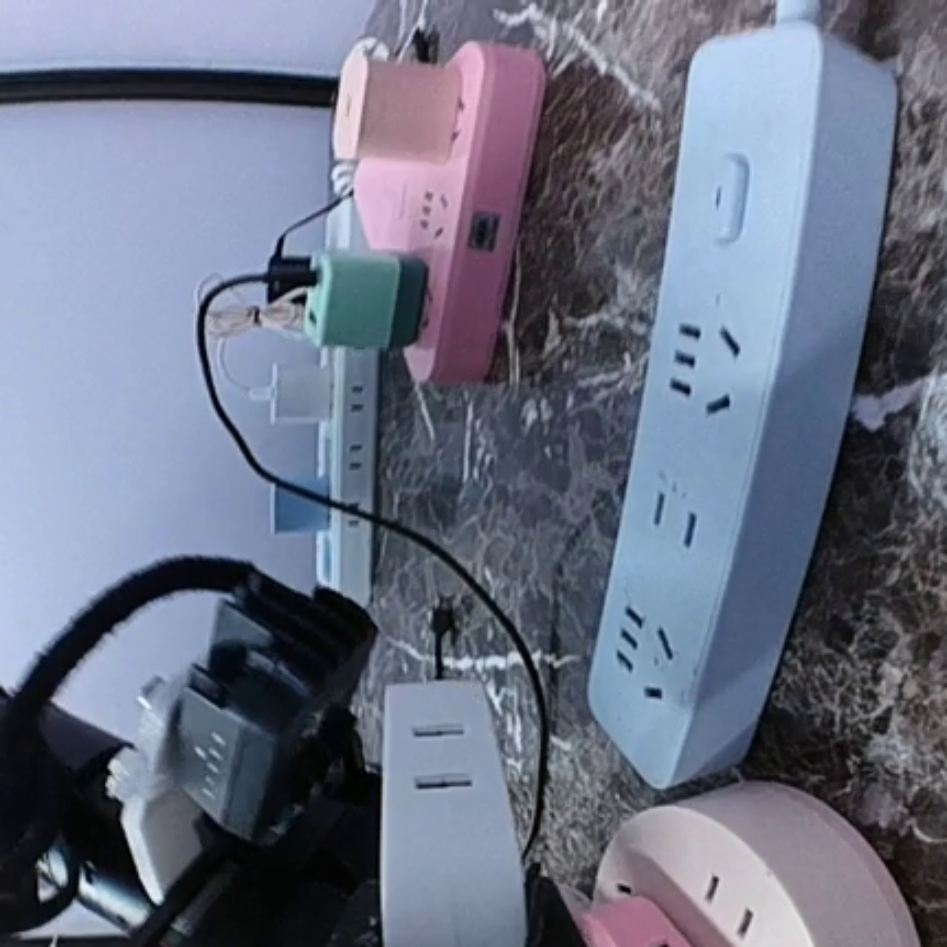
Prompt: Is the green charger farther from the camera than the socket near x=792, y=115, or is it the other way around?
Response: green charger

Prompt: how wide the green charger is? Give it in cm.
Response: 4.9

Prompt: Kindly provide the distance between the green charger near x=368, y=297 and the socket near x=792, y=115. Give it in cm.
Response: 21.3

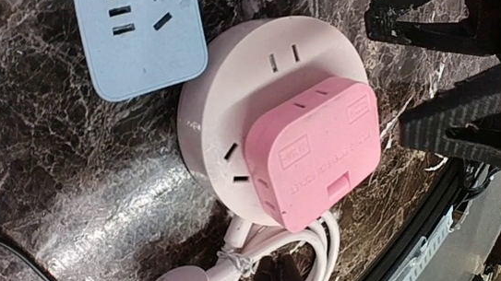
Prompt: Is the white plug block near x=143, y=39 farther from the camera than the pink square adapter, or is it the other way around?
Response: pink square adapter

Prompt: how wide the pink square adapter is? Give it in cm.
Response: 6.9

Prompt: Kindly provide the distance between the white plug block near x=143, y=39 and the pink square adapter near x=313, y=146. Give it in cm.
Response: 7.6

